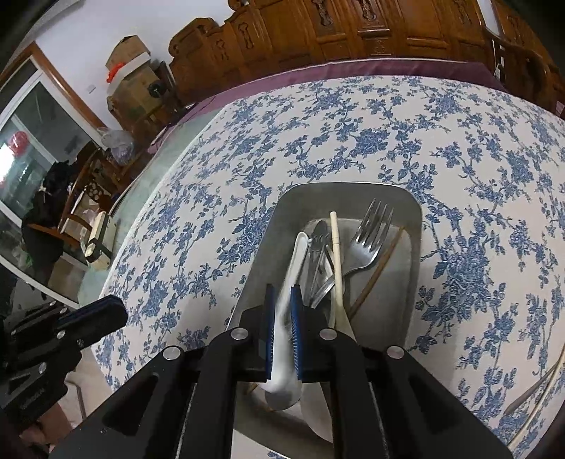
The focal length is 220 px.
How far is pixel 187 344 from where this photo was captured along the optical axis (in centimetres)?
22.0

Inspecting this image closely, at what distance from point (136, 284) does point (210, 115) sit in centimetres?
56.6

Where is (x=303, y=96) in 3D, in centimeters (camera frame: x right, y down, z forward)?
(5.1, -32.1, 41.5)

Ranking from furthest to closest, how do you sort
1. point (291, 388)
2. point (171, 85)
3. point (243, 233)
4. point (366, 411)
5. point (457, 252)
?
point (171, 85)
point (243, 233)
point (457, 252)
point (291, 388)
point (366, 411)

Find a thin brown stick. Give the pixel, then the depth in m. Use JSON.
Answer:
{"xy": [380, 268], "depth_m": 0.176}

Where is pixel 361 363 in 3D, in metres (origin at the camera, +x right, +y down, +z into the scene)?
(0.027, 0.042, 0.061)

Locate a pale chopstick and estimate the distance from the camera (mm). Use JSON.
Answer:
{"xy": [337, 258], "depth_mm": 161}

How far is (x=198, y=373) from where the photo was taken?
0.064 m

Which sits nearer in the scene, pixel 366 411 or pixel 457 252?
pixel 366 411

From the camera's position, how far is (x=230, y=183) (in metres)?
0.329

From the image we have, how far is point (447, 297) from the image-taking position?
0.453ft

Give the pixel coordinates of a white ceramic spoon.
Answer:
(295,268)

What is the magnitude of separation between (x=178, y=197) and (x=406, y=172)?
1.303 feet

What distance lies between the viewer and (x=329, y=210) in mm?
211

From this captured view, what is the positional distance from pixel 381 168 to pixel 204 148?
1.347ft

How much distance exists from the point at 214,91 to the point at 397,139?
1.526 metres

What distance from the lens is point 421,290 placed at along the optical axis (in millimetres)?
152

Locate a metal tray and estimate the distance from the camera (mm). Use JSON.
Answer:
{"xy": [413, 219], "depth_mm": 149}

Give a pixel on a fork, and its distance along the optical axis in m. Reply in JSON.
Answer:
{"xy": [371, 240], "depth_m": 0.168}

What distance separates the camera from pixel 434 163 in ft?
0.661

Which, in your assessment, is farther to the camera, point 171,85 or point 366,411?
point 171,85

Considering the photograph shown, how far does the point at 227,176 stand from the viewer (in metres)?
0.348
